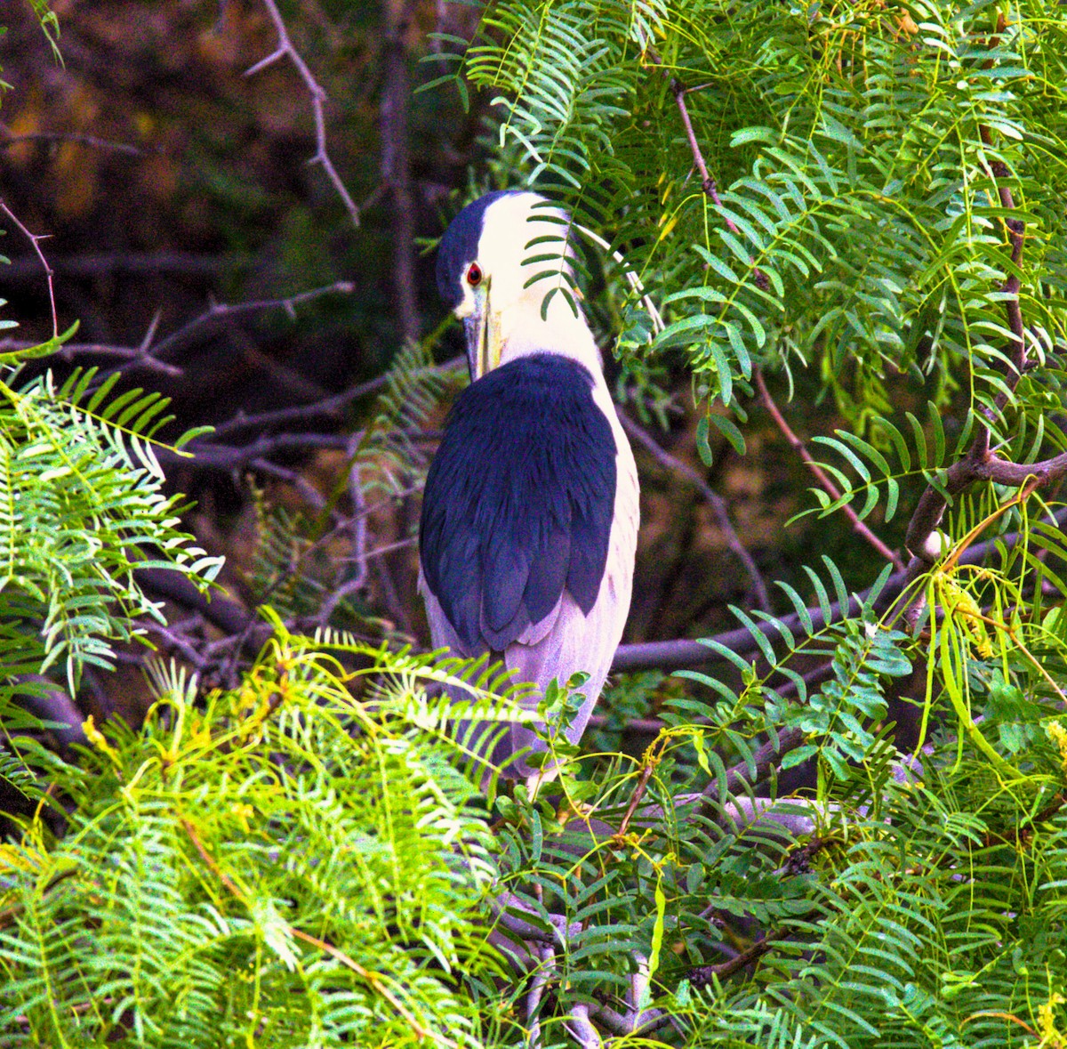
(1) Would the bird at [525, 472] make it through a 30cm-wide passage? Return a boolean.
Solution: true
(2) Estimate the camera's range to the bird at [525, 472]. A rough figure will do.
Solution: Looks like 159cm.
